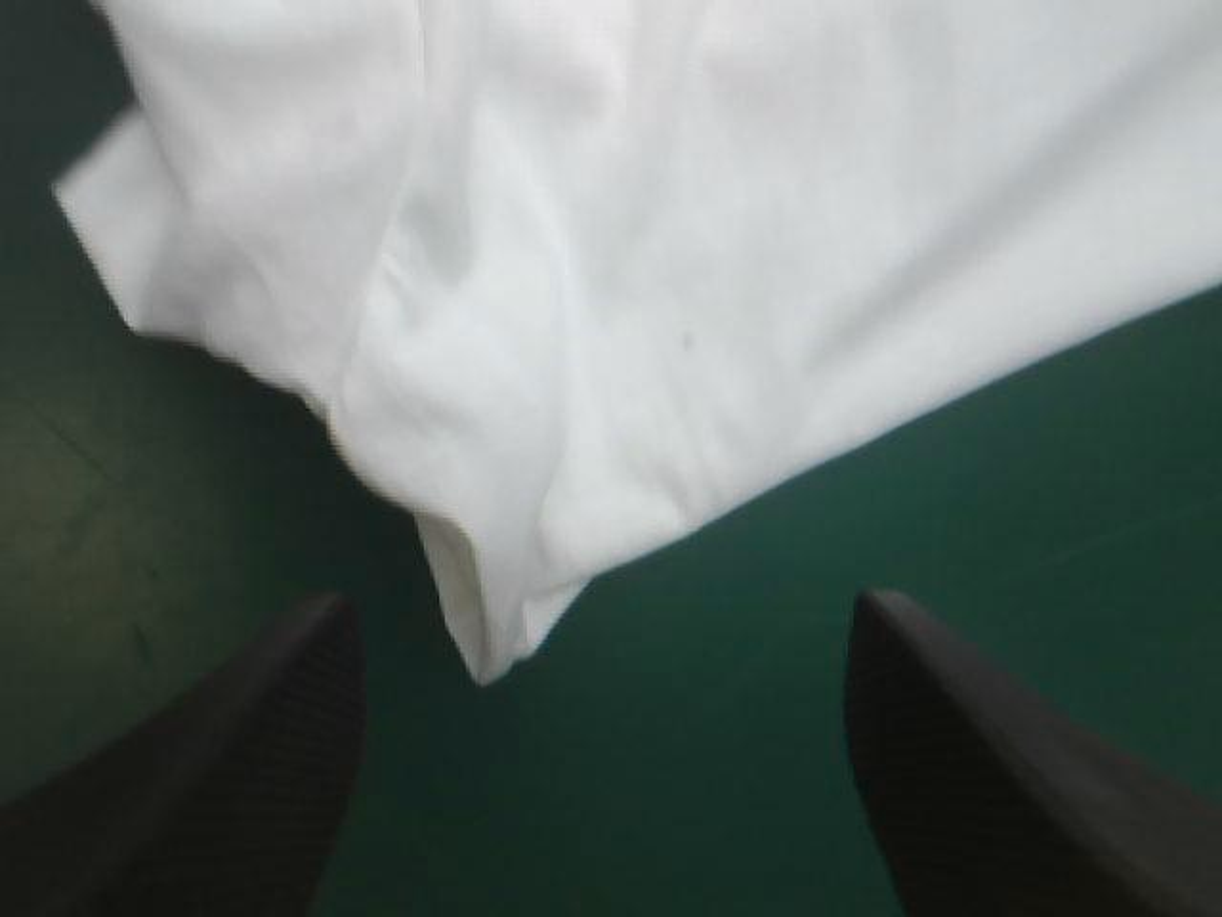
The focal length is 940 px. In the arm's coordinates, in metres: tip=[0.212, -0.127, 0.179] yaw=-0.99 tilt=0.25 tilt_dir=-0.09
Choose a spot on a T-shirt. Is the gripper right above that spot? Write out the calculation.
T-shirt: at (764, 230)
Where the gripper would land: (551, 498)
Offset right in the image: about 0.049 m
Offset up in the image: about 0.054 m
Image right, in the arm's axes = (cos(yaw), sin(yaw)) = (cos(-0.99), sin(-0.99)) = (0.549, -0.836)
Image up, in the arm's axes = (-sin(yaw), cos(yaw)) = (0.836, 0.549)
Move = offset right * image right + offset up * image up = 0.049 * (0.549, -0.836) + 0.054 * (0.836, 0.549) = (0.072, -0.011) m
New position = tip + move = (0.212, -0.127) + (0.072, -0.011) = (0.284, -0.138) m
Distance to move = sqrt(0.072^2 + (-0.011)^2) = 0.073 m
Lined up (within 0.02 m)? 0.073 >= 0.02, so no
